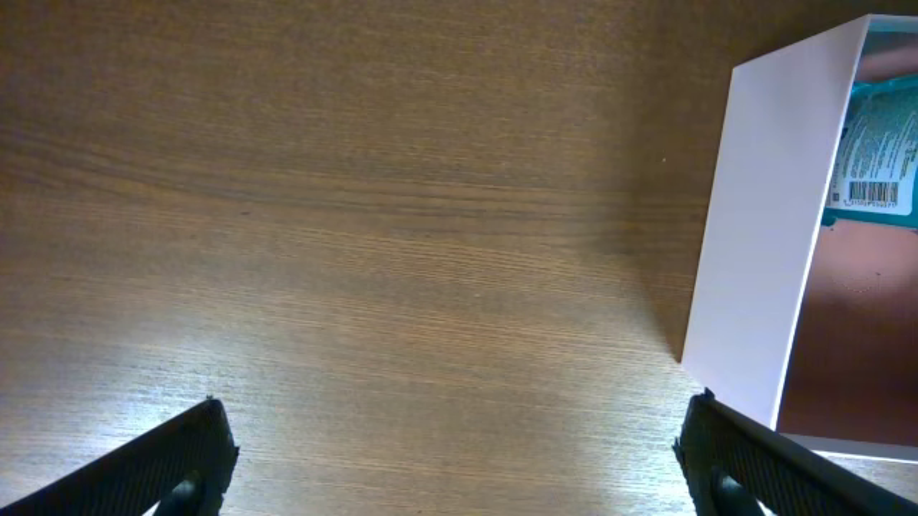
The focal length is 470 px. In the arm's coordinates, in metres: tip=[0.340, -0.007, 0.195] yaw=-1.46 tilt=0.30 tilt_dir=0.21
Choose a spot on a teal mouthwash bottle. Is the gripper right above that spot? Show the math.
Teal mouthwash bottle: at (871, 187)
Going straight down, the gripper lands at: (469, 262)
Offset right in the picture ≈ 0.181 m
Offset up in the picture ≈ 0.049 m
Picture right, in the arm's axes = (cos(yaw), sin(yaw)) = (cos(-1.46), sin(-1.46)) = (0.111, -0.994)
Picture up, in the arm's axes = (-sin(yaw), cos(yaw)) = (0.994, 0.111)
Move = offset right × picture right + offset up × picture up = 0.181 × (0.111, -0.994) + 0.049 × (0.994, 0.111) = (0.069, -0.174) m
New position = tip + move = (0.340, -0.007) + (0.069, -0.174) = (0.409, -0.181) m
Distance to move = √(0.069² + (-0.174)²) = 0.187 m
Lined up (within 0.02 m)? 0.187 ≥ 0.02, so no
